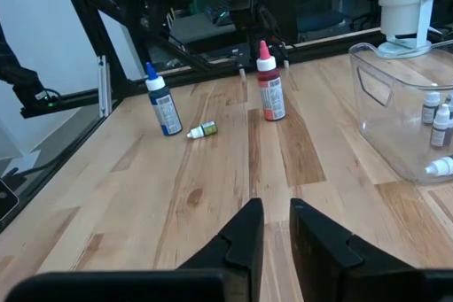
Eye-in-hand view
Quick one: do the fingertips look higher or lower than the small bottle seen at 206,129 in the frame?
Lower.
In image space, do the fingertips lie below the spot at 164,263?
No.
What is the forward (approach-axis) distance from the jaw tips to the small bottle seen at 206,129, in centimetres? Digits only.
35.2
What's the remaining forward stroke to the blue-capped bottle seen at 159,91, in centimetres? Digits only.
36.8
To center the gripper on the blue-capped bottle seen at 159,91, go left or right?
left
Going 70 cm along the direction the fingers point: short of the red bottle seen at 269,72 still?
No.
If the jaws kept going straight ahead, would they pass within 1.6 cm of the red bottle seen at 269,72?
No.
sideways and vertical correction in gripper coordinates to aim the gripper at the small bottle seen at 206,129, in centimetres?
left by 7.9; down by 6.0
